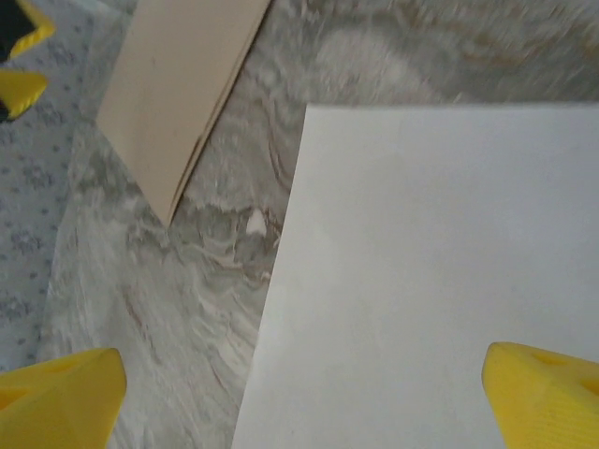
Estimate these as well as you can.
| closer to camera (the folder near [178, 84] vs the file near [440, 281]) | the file |
| closer to camera (the spot at [118, 108] vs the spot at [309, 283]) | the spot at [309, 283] |
| closer to camera (the spot at [84, 347] vs the spot at [40, 219]) | the spot at [84, 347] |
| closer to camera (the spot at [570, 373] vs the spot at [370, 310]) | the spot at [570, 373] |
| sensor-to-spot at [430, 50] distance | 176 millimeters |
